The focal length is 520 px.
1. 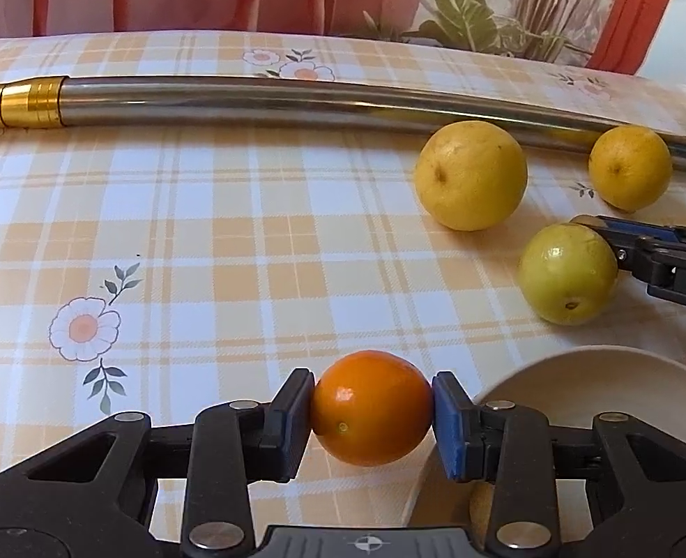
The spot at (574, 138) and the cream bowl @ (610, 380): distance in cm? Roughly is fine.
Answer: around 19 cm
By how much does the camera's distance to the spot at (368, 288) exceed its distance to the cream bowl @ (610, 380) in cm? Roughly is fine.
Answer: around 4 cm
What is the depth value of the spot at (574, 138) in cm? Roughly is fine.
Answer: around 32 cm
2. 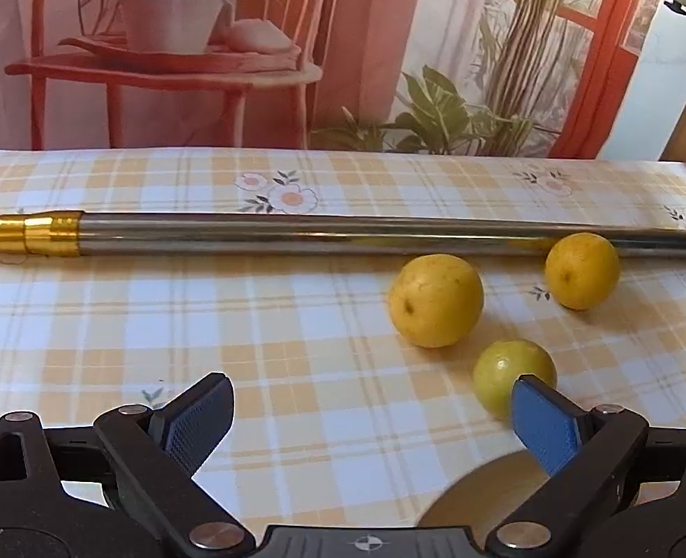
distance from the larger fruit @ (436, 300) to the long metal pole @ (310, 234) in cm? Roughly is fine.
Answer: around 10 cm
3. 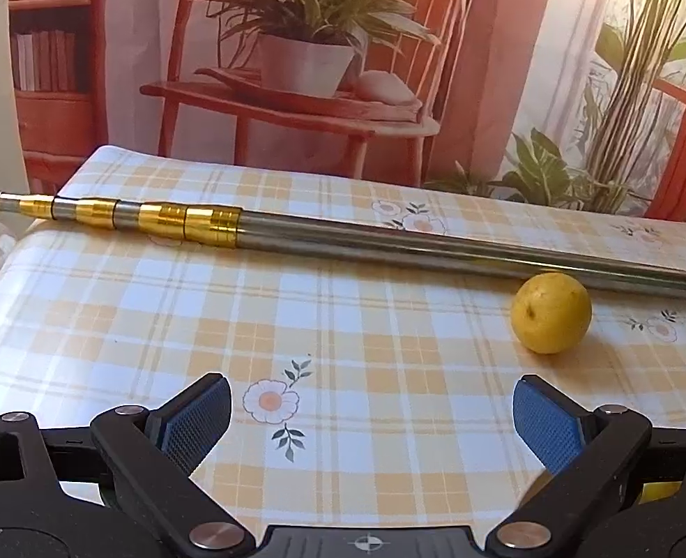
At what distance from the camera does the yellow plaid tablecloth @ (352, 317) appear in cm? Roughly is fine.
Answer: around 35 cm
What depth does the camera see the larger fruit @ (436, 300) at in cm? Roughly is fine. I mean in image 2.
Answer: around 28 cm
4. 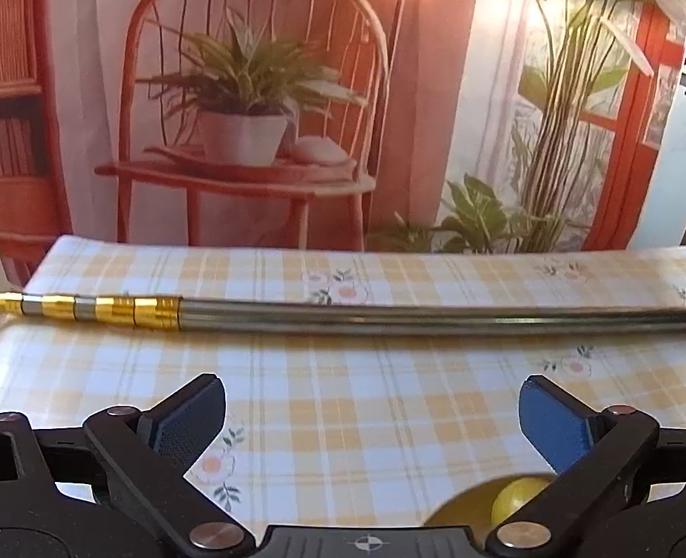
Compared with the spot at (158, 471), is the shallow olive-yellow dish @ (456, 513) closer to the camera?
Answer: no
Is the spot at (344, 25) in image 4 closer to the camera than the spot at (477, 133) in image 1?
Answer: no
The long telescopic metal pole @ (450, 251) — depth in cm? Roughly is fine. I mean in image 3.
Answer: around 39 cm
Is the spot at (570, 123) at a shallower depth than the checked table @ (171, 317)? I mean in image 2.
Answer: no
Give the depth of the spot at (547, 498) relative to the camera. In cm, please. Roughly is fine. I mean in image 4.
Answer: around 7 cm
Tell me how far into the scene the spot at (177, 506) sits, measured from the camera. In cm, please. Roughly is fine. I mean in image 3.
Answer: around 7 cm
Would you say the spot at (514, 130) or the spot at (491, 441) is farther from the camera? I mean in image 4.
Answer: the spot at (514, 130)
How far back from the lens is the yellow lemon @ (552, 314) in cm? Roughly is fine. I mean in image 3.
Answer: around 31 cm
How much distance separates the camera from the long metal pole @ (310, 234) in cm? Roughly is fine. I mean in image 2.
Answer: around 34 cm
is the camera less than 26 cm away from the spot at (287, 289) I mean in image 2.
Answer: no
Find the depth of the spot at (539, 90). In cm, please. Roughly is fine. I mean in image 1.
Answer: around 40 cm
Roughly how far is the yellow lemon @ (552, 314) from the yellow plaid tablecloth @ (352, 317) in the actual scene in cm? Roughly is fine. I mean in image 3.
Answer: around 13 cm
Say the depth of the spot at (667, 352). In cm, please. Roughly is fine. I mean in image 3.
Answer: around 36 cm
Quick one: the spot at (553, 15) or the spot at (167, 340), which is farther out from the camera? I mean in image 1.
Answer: the spot at (553, 15)
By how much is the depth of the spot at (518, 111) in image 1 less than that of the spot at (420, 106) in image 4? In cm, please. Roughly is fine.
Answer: 46 cm
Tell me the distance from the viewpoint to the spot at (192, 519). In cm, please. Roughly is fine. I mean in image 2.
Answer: around 7 cm
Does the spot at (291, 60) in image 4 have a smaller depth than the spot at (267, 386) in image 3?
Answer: no
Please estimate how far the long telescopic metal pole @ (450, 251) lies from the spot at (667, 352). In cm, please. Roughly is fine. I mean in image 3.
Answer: around 20 cm
